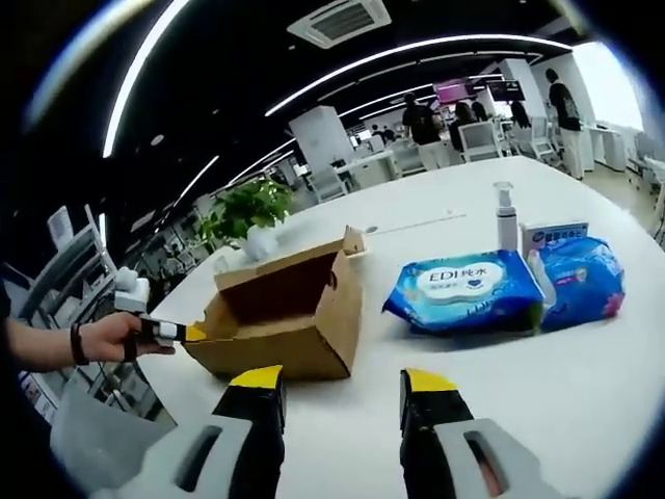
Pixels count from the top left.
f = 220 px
Under 2000 mm from the camera, the spot at (356, 201)?
(A) Yes
(B) No
=> (A)
Which is more close to camera, the spot at (384, 119) or the spot at (386, 214)?
(A) the spot at (386, 214)
(B) the spot at (384, 119)
=> (A)
Could you estimate how far the spot at (445, 200) is from the camera?
(A) 1863 mm
(B) 1019 mm
(C) 3408 mm
(D) 557 mm
=> (D)
Could you estimate how far the spot at (336, 89) is from the camera?
(A) 7207 mm
(B) 3937 mm
(C) 2151 mm
=> (B)
